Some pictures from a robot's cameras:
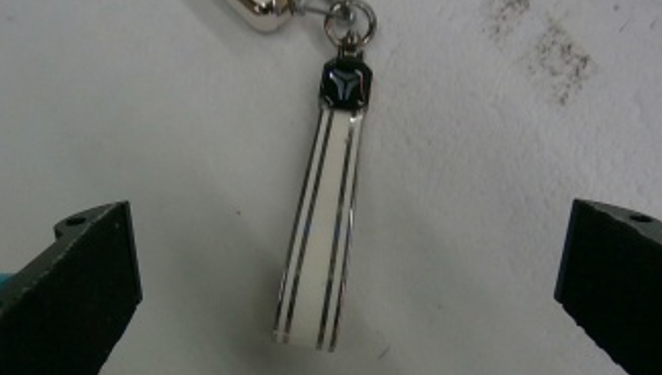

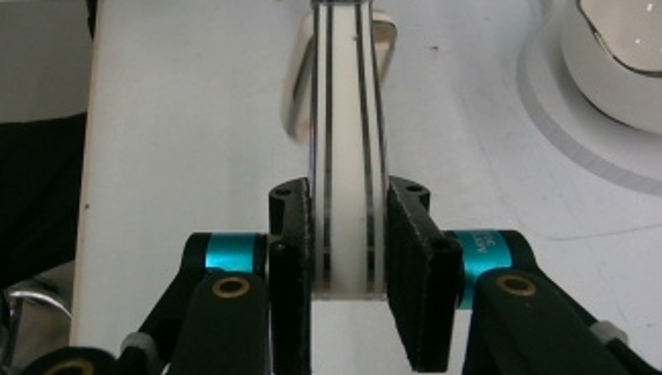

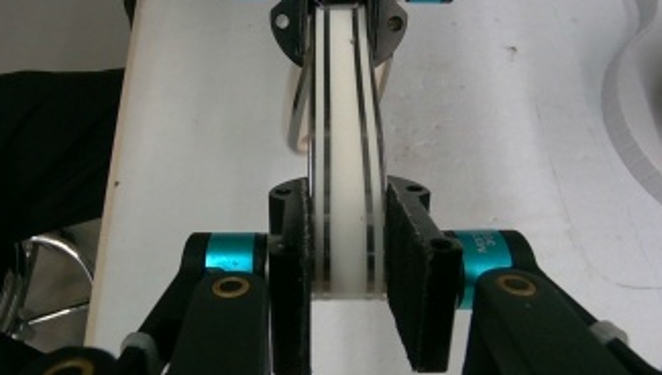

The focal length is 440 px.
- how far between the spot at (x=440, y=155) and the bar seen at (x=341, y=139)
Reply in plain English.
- Around 17.9 centimeters.
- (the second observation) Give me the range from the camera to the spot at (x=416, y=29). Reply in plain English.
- Looks like 35.7 centimeters.
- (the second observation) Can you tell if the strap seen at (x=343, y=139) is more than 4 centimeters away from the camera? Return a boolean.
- True
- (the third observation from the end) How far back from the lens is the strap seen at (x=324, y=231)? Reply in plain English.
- Close to 13.5 centimeters.
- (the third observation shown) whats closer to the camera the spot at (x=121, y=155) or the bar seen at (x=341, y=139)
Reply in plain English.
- It's the bar seen at (x=341, y=139).
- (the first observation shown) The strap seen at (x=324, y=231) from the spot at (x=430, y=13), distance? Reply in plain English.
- About 8.5 centimeters.
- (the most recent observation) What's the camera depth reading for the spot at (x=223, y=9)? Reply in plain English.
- Approximately 30.9 centimeters.
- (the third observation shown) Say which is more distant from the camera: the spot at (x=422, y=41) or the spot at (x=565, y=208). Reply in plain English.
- The spot at (x=422, y=41) is more distant.
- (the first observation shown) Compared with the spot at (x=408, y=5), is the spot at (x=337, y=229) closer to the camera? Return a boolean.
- True
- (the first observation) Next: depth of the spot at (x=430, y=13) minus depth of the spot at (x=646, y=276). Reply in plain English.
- About 7.8 centimeters.
